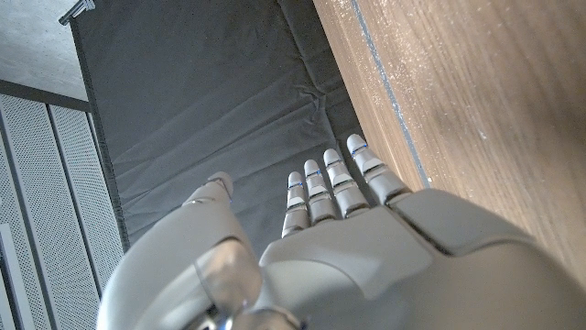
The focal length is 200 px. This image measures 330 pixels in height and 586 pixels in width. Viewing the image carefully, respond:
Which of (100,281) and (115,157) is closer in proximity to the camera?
(115,157)

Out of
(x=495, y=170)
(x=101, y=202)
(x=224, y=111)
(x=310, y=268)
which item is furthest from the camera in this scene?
(x=101, y=202)

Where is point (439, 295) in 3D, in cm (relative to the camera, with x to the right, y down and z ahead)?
(3.5, 2.6, 4.7)

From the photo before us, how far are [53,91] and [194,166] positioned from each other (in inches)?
51.52

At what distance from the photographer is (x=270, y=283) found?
6.1 cm

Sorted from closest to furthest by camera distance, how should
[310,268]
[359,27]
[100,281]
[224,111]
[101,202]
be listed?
1. [310,268]
2. [359,27]
3. [224,111]
4. [100,281]
5. [101,202]

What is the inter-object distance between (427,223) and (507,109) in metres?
0.112

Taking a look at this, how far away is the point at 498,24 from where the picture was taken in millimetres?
105

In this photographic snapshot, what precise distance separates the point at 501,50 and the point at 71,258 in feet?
5.292

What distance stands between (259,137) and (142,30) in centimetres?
58.0

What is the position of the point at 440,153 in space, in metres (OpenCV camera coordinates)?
(0.152, -0.015, 0.203)

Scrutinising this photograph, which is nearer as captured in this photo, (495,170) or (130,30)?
(495,170)

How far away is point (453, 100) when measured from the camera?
15.7cm

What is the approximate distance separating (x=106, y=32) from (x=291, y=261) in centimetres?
110.2

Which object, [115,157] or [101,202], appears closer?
[115,157]

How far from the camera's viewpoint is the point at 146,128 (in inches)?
27.42

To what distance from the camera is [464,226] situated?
5.5 cm

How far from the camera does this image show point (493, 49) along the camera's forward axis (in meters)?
0.113

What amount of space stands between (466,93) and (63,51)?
1.620m

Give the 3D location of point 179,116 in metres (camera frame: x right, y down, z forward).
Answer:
(-0.355, -0.161, 0.665)

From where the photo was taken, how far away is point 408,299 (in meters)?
0.049

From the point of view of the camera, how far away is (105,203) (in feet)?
3.986

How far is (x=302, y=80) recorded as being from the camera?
56.8cm
